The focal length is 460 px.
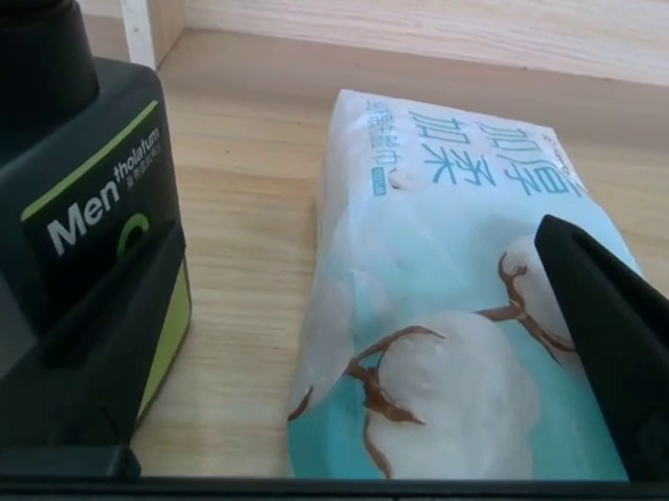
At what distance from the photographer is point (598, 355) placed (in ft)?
0.308

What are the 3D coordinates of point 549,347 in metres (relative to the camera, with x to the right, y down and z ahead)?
(0.054, 0.024, 0.115)

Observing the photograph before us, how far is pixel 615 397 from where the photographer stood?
3.48 inches

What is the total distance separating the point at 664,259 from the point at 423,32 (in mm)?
267

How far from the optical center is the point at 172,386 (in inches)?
6.24

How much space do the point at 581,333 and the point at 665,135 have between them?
32.9 cm

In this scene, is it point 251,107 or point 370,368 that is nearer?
point 370,368

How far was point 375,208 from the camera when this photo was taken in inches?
5.47

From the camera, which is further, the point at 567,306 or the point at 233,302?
the point at 233,302

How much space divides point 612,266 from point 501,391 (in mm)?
37

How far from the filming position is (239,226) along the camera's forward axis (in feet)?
0.719

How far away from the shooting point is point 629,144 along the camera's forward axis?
32.8 centimetres

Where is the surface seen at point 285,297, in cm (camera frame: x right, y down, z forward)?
(-2.1, 2.0, 19.3)

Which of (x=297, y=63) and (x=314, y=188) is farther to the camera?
(x=297, y=63)

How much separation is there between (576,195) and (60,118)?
0.154 m

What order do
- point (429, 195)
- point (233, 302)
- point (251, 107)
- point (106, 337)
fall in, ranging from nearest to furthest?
point (106, 337) < point (429, 195) < point (233, 302) < point (251, 107)

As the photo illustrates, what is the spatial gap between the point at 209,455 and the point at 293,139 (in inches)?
7.48

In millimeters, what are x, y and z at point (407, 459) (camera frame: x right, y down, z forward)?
(16, 45, 97)

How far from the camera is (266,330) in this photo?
18.0 centimetres

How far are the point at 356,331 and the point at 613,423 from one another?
0.057 metres

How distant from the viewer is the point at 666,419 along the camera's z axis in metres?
0.074

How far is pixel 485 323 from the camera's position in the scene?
0.380 feet

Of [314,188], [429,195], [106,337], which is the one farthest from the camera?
[314,188]
